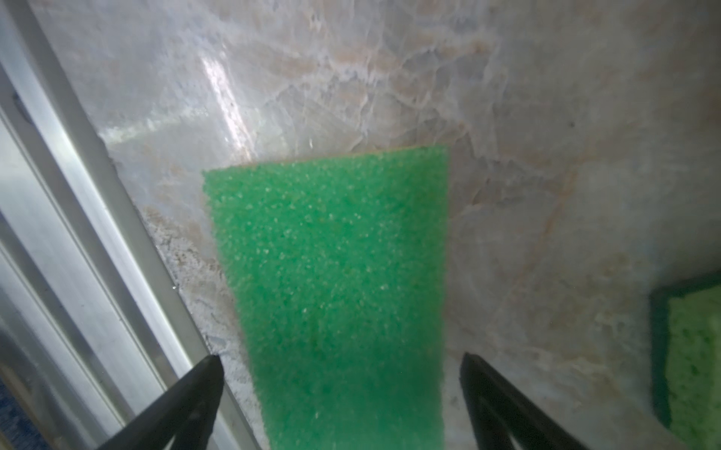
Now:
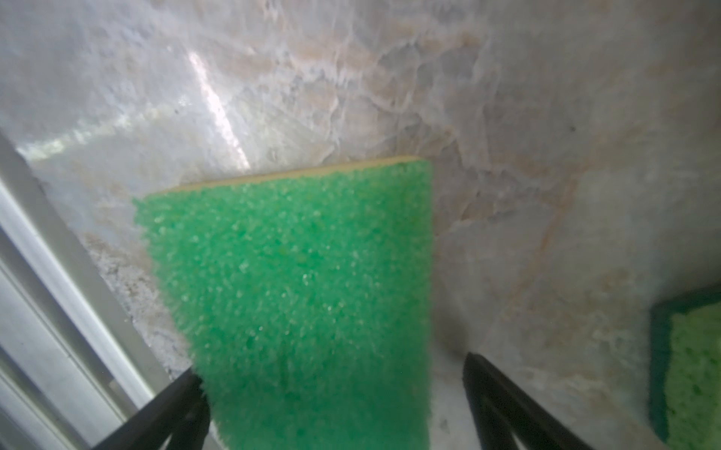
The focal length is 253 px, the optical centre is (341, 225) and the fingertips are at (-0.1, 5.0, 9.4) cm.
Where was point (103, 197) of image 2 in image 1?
[165, 176]
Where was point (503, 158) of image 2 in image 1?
[510, 149]
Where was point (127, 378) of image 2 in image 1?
[169, 343]
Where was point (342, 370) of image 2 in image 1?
[365, 330]
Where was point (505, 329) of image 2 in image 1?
[512, 308]
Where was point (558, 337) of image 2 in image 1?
[563, 319]
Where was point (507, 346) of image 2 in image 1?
[514, 326]
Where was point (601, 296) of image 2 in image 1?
[602, 280]
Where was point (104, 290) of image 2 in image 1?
[157, 259]
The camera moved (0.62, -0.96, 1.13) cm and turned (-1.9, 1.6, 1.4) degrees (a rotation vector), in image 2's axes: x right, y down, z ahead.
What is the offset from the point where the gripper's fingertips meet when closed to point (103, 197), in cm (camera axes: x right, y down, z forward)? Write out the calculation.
Same point in image 1: (165, 176)
Lens distortion: small
Without the rotation = (165, 176) rotated by (1.9, -1.6, -1.4) degrees = (152, 171)
Shift in x = 152 − 103 = 49 px
Pixels from centre = 152 − 341 = -189 px
Depth = (focal length × move right − pixels from centre × move ahead) ÷ shift = (253 × 0.62 − (-189) × 1.13) ÷ 49 = (156.86 − (-213.57)) ÷ 49 = 370.43 ÷ 49 = 7.6 cm
Right of the camera = (x − centre x) × depth ÷ focal length = (103 − 341) × 7.6 ÷ 253 = -7.1 cm
Down from the camera = (y − centre y) × depth ÷ focal length = (197 − 225) × 7.6 ÷ 253 = -0.8 cm
Offset = (right, down, depth) − fingertips = (-7.1, -0.8, 7.6) − (-0.1, 5.0, 9.4) = (-7.0, -5.8, -1.8) cm
Is that point where the fingertips would close? no
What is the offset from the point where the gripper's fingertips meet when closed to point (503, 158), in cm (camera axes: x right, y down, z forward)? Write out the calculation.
Same point in image 1: (510, 149)
Lens distortion: small, but non-square pixels can throw off triangulation
Depth by eye ≈ 7.6 cm
Right of the camera = (x − centre x) × depth ÷ focal length = (503 − 341) × 7.6 ÷ 253 = 4.9 cm
Down from the camera = (y − centre y) × depth ÷ focal length = (158 − 225) × 7.6 ÷ 253 = -2.0 cm
Offset = (right, down, depth) − fingertips = (4.9, -2.0, 7.6) − (-0.1, 5.0, 9.4) = (5.0, -7.0, -1.8) cm
Is that point where the fingertips would close? no
